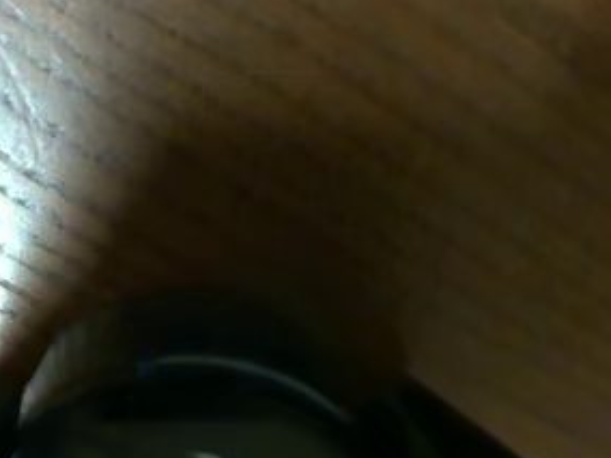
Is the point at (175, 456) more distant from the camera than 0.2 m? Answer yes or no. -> No
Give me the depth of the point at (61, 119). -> ~0.078 m
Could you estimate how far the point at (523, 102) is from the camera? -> ~0.085 m
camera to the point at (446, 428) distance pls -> ~0.080 m
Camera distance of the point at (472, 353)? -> ~0.098 m
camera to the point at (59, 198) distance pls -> ~0.082 m
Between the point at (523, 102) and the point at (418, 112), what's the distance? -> ~0.012 m
